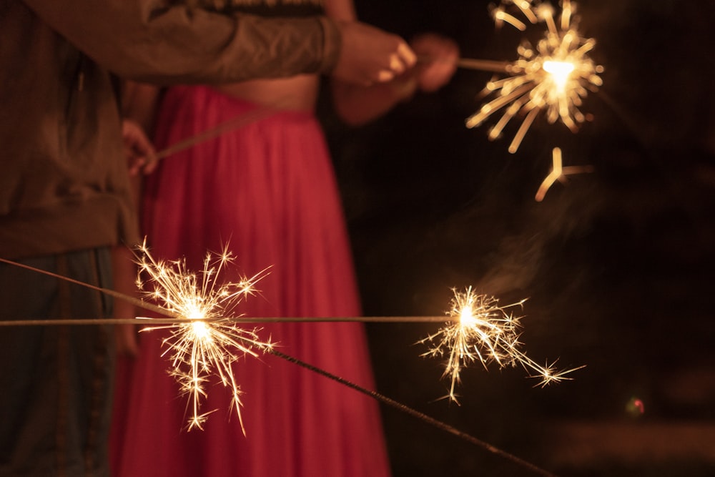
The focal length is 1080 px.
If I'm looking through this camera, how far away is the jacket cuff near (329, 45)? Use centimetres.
160.9
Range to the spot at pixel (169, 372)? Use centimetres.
167.1
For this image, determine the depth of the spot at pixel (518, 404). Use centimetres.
183.2
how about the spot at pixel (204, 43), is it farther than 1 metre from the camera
Yes.
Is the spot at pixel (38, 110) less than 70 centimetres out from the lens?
No.
